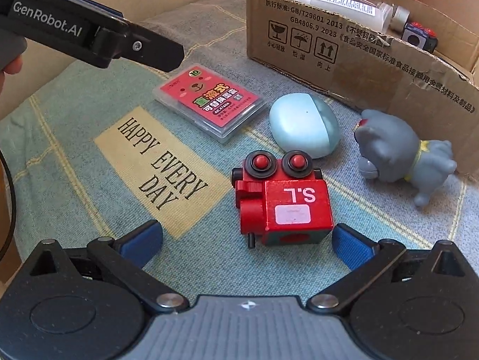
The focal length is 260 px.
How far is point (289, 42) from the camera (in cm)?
21.6
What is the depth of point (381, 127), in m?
0.154
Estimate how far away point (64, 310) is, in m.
0.043
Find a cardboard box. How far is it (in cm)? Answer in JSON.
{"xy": [365, 68], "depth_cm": 18.3}
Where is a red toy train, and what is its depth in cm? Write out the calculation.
Pixel: (281, 196)
Opposite edges: (275, 157), (289, 244)
Size in pixels = √((289 - 275)² + (244 - 157)²) = 88 px
Real size ≈ 5.0 cm
Distance from the camera = focal length · real size / size in pixels = 260 · 5.0 / 88 = 14.8 cm
